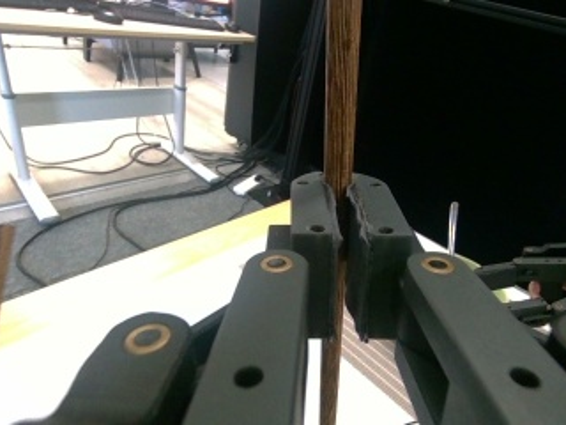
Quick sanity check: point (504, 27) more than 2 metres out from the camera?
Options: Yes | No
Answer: No
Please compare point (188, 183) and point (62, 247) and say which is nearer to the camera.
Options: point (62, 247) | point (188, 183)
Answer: point (62, 247)
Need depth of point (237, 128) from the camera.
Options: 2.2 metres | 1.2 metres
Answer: 2.2 metres
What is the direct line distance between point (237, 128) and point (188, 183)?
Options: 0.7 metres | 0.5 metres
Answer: 0.5 metres
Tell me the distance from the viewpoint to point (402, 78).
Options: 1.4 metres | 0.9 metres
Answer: 1.4 metres
